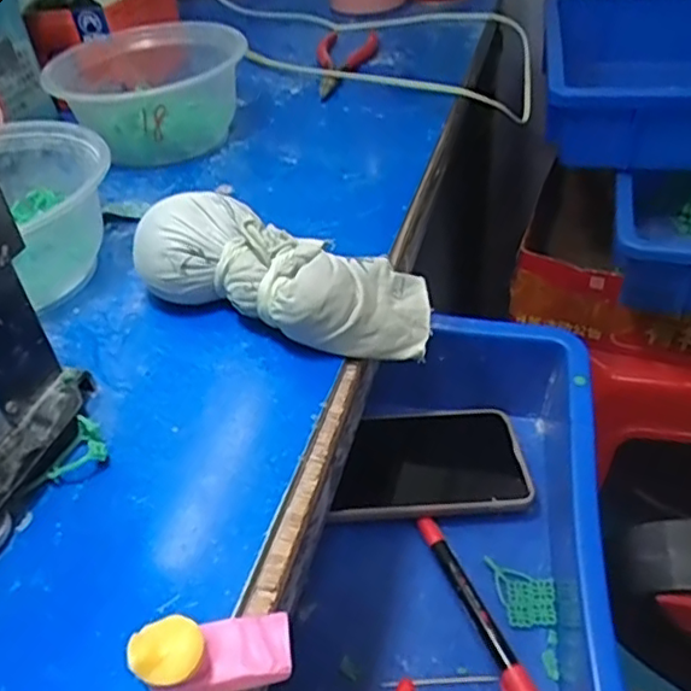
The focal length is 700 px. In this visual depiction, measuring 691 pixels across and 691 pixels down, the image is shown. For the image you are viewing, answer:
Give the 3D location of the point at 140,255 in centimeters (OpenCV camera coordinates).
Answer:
(-10.0, -4.4, 33.9)

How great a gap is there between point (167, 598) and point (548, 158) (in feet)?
2.605

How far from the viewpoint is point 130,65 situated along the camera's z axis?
0.516m

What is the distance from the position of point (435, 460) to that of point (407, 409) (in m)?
0.057

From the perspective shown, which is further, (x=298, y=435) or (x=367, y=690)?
(x=367, y=690)

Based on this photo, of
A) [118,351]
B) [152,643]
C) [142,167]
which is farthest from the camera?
[142,167]

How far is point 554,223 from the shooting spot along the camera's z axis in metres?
0.957

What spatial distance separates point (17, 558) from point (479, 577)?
0.793 ft

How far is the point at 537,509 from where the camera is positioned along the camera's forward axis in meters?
0.422

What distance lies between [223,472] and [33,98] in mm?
331

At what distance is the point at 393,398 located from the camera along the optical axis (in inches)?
18.41

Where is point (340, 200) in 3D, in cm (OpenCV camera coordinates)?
(-0.3, -8.7, 42.0)

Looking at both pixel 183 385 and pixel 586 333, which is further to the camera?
pixel 586 333

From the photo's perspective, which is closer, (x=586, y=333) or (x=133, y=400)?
(x=133, y=400)

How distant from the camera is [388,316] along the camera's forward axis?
0.314 m

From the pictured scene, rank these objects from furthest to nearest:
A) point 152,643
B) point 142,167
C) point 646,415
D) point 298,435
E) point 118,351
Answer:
point 646,415, point 142,167, point 118,351, point 298,435, point 152,643

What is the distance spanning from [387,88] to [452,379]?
22.7cm

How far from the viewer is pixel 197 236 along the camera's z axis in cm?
32.9

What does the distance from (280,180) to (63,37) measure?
0.211 metres

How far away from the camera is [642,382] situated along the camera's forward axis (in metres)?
0.679

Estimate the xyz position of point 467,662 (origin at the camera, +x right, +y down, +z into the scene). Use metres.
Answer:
(0.062, 0.162, 0.357)

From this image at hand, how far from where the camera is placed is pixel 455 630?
0.370 m

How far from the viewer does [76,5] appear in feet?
1.634
